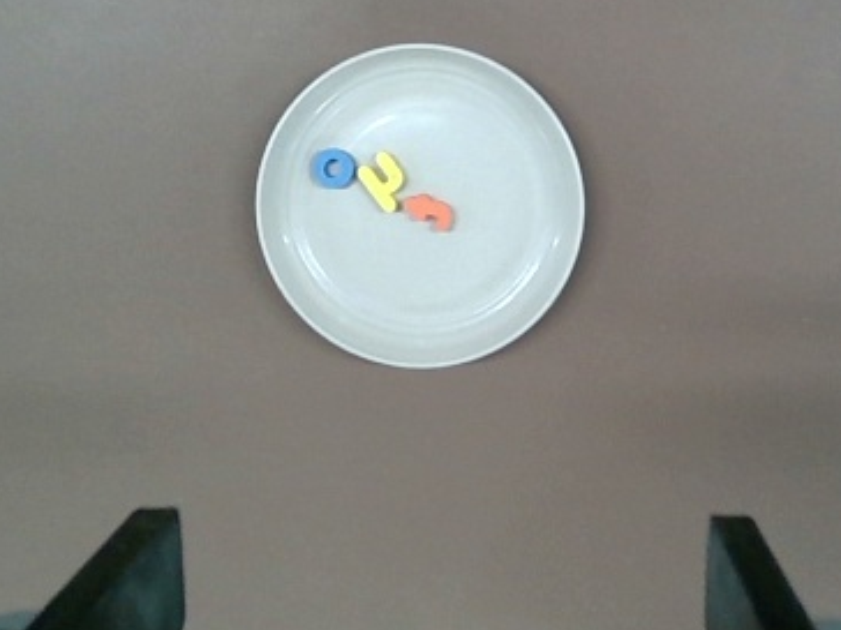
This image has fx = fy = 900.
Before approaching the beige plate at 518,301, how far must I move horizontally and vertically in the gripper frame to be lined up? right 19 millimetres, down 44 millimetres
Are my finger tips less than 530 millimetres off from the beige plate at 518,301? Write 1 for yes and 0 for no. 1
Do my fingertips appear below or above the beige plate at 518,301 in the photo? below
